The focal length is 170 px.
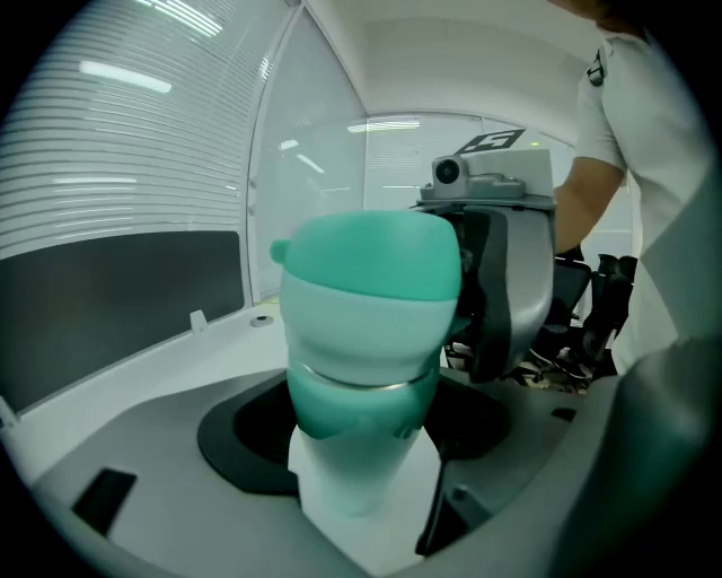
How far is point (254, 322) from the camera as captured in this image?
43.0 cm

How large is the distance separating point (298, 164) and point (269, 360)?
79.3cm

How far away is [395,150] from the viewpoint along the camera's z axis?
135.1 centimetres

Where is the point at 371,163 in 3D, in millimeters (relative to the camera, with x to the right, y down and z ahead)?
(106, -1206, 1440)

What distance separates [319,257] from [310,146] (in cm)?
98.9

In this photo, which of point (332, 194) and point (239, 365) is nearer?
point (239, 365)

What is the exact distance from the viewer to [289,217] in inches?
26.31

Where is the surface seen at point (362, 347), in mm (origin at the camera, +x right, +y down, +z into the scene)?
(1, 17, 45)

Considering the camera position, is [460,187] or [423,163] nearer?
[460,187]

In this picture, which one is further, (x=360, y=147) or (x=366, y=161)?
(x=366, y=161)

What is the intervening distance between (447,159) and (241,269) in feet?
1.924

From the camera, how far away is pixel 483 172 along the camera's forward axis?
0.297 feet

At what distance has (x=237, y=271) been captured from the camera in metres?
0.445

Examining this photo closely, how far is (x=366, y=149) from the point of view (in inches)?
55.56

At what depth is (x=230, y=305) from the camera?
43.2 centimetres

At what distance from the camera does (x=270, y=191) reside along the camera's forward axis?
54.1 cm

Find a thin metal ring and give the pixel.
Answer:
(380, 387)

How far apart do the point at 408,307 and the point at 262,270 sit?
2.134 ft
